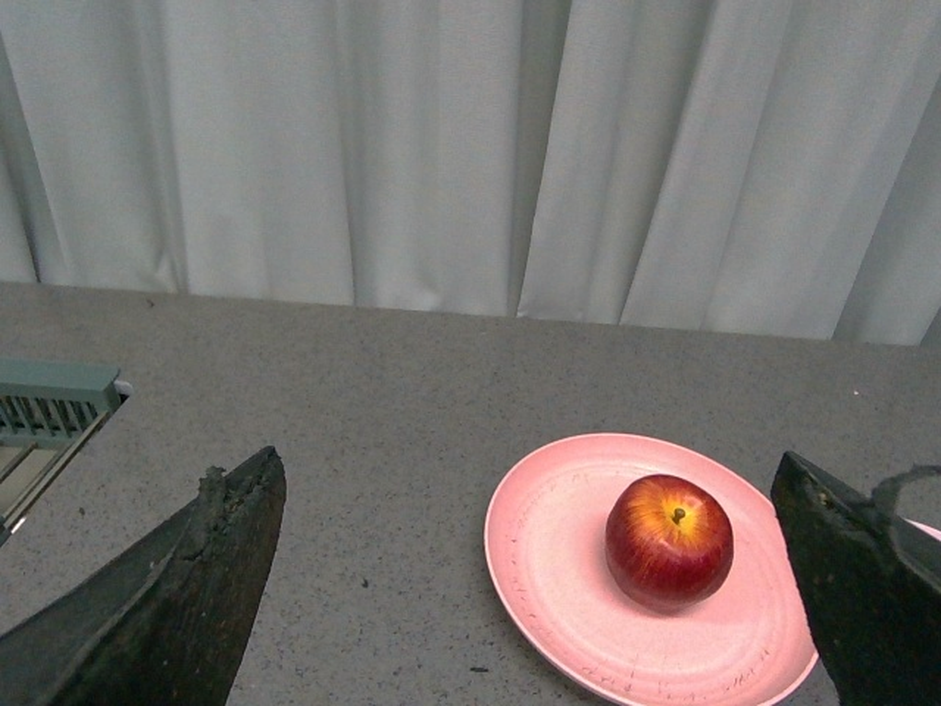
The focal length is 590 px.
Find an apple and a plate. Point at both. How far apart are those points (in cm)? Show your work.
Apple: at (668, 530), depth ≈ 36.1 cm
Plate: at (740, 647), depth ≈ 36.9 cm
Difference across the image ≈ 9.2 cm
Depth difference = 36.9 − 36.1 = 0.8 cm
Distance = √(difference across the image² + depth difference²) = √(9.2² + 0.8²) = 9.2 cm
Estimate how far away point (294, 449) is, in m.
0.507
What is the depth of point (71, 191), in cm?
66.0
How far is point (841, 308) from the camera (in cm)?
71.7
